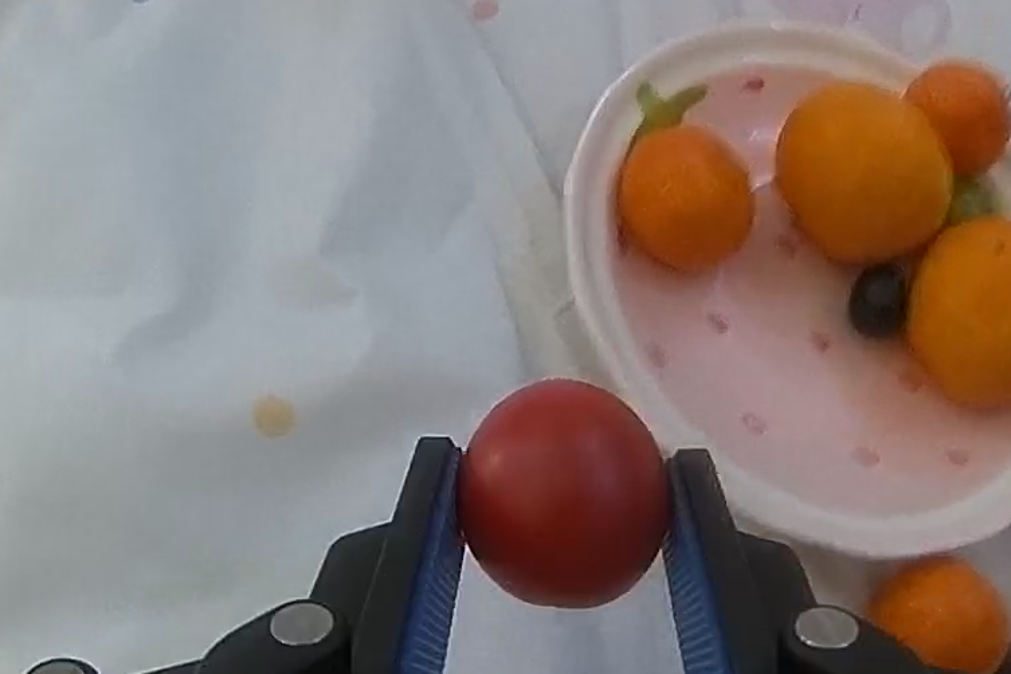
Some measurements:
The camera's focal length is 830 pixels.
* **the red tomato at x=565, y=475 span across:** 2.8 centimetres.
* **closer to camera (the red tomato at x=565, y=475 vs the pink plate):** The red tomato.
